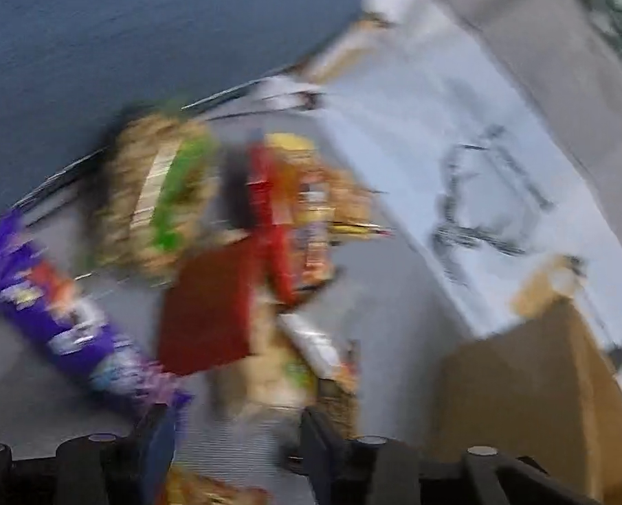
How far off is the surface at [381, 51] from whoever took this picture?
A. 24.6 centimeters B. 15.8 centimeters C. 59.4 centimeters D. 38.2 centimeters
C
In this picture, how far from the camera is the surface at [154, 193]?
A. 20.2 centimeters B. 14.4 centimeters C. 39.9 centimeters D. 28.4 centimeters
A
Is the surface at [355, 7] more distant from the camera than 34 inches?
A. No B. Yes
A
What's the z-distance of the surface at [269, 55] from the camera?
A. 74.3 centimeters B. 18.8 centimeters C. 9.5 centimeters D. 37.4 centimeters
D
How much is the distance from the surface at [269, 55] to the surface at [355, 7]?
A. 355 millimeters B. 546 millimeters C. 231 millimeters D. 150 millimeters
D
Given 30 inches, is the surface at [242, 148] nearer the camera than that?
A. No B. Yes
B
